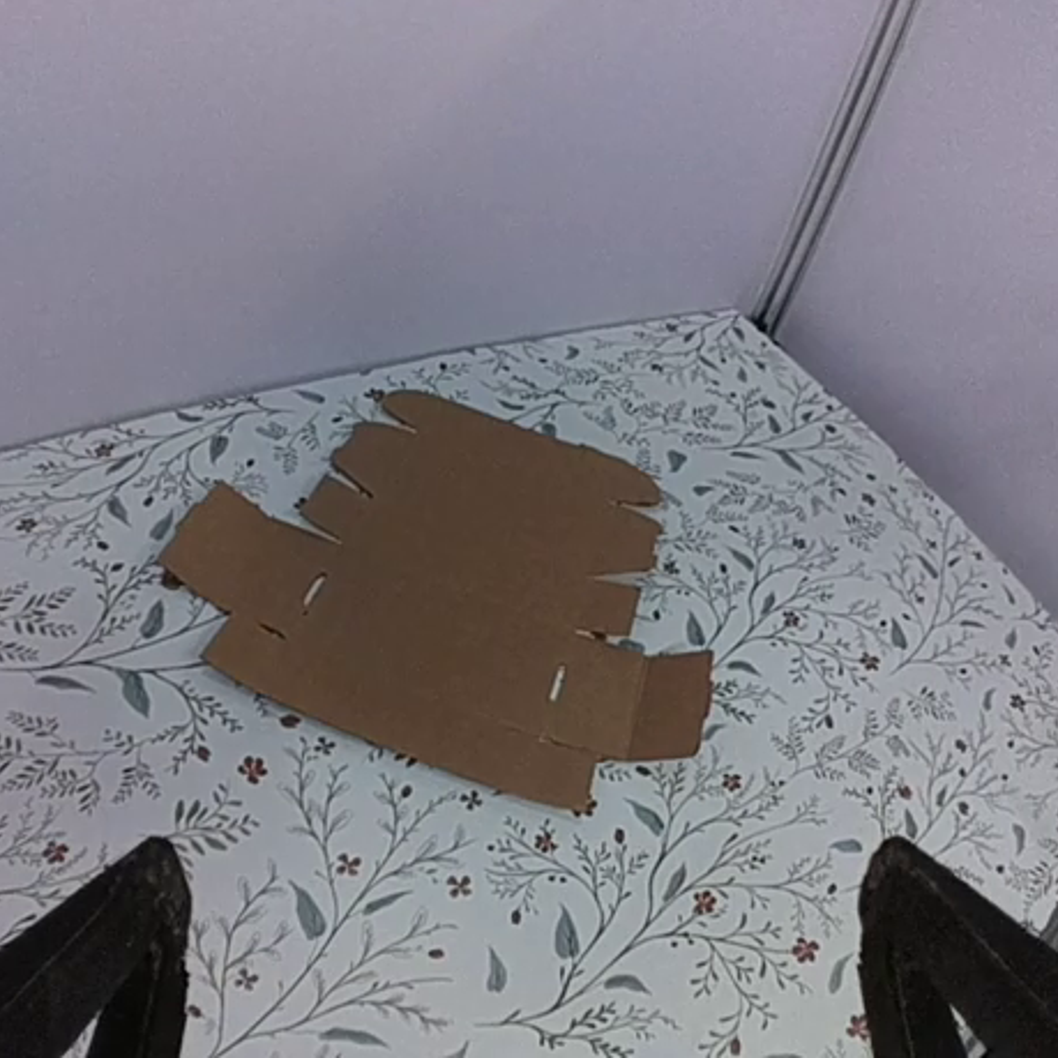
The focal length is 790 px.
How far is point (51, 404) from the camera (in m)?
0.538
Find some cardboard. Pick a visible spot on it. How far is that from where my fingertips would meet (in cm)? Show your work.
Where the fingertips would meet: at (525, 899), depth ~ 9.3 cm
Cardboard: at (434, 630), depth ~ 51.8 cm
Forward = object depth - fingertip depth = 51.8 - 9.3 = 42.5 cm
Right of the fingertips ~ -5.9 cm
Down from the fingertips ~ 3.9 cm
Total distance = sqrt(forward**2 + right**2 + down**2) = sqrt(42.5**2 + (-5.9)**2 + 3.9**2) = 43.1 cm
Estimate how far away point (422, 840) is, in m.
0.414
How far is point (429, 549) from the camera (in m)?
0.565
